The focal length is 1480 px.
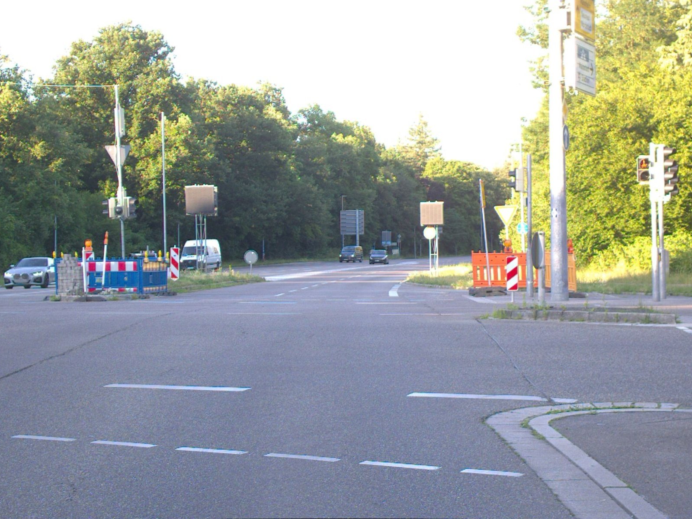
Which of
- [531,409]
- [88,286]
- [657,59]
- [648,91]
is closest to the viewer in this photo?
[531,409]

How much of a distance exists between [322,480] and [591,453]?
6.91ft

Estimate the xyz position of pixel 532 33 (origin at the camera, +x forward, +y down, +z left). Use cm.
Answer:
(7930, -1201, -994)

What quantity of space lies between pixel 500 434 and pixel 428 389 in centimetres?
282

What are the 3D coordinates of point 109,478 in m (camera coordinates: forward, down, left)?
(9.06, 1.33, 1.45)

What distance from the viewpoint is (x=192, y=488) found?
8698mm

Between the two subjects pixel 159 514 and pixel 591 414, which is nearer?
pixel 159 514

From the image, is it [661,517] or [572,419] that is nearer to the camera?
[661,517]

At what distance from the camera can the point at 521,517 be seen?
7.90 m

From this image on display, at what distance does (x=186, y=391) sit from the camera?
13976 mm

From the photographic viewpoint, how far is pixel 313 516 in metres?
7.93

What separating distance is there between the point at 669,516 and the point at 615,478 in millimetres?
1120

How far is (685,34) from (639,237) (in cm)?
2256

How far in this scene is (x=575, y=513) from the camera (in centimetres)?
805

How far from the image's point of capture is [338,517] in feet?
25.9

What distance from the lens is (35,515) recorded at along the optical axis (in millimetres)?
8031

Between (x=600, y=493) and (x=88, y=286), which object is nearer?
(x=600, y=493)

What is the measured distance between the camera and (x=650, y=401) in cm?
1285

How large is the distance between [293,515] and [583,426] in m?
4.10

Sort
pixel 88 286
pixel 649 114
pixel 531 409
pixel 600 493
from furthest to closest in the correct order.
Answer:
pixel 649 114, pixel 88 286, pixel 531 409, pixel 600 493

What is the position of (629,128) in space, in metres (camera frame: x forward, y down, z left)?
(60.06, -5.25, -11.49)

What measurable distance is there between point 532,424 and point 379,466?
231 centimetres

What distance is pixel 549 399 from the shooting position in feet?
42.3
